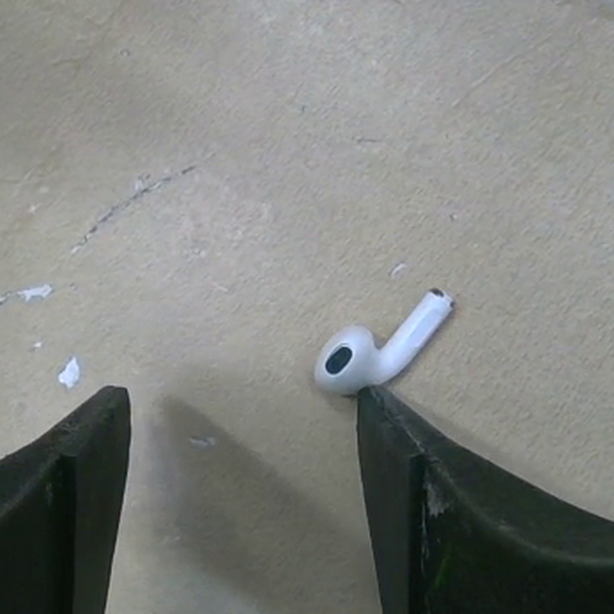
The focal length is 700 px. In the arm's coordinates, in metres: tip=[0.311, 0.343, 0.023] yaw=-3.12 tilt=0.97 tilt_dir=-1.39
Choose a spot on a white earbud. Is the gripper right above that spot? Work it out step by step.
White earbud: pixel (349, 363)
Where the gripper would land: (253, 399)
Gap right in the picture ≈ 0.022 m
Gap up in the picture ≈ 0.009 m
Picture right, in the arm's axes = (cos(yaw), sin(yaw)) = (cos(-3.12), sin(-3.12)) = (-1.000, -0.022)
Picture up, in the arm's axes = (-sin(yaw), cos(yaw)) = (0.022, -1.000)
Move = gap right × picture right + gap up × picture up = 0.022 × (-1.000, -0.022) + 0.009 × (0.022, -1.000) = (-0.022, -0.009) m
Goal = tip + move = (0.311, 0.343) + (-0.022, -0.009) = (0.289, 0.334) m
Distance to move = √((-0.022)² + (-0.009)²) = 0.024 m
Lined up (within 0.02 m)? 0.024 ≥ 0.02, so no
